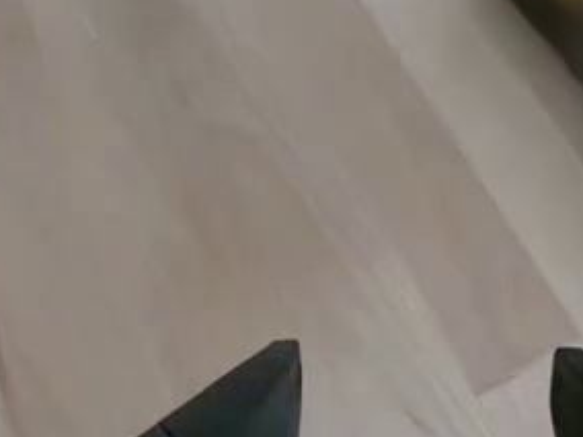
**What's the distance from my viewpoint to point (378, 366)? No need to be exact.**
around 9 inches

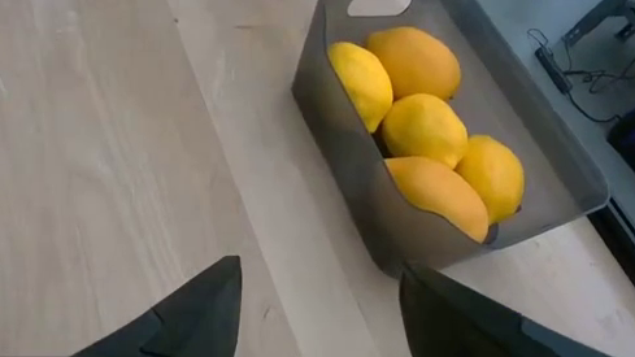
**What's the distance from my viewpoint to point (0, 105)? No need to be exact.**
around 9 inches

